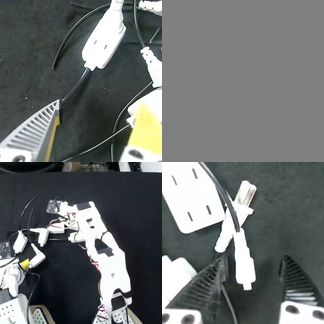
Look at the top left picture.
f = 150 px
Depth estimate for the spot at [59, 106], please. 12.0 centimetres.
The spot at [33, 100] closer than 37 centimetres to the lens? Yes.
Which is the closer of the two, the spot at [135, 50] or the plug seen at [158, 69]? The plug seen at [158, 69].
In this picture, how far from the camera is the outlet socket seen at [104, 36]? 16.1 centimetres.
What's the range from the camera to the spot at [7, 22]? 20.5 centimetres.
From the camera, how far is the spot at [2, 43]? 19.7 centimetres.
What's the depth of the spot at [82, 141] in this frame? 15.9 centimetres.
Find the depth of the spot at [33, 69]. 18.4 centimetres.
